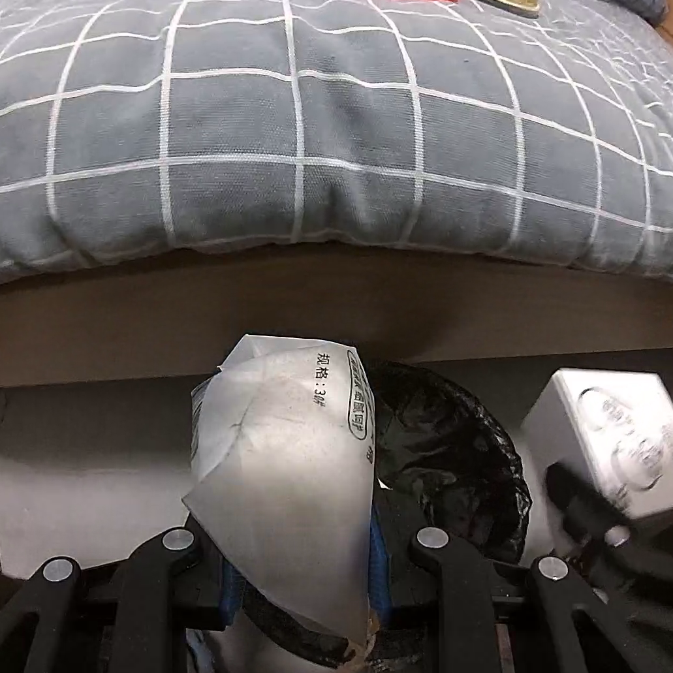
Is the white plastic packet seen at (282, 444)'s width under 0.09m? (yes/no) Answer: Yes
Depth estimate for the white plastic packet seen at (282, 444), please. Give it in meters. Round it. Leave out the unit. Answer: 0.08
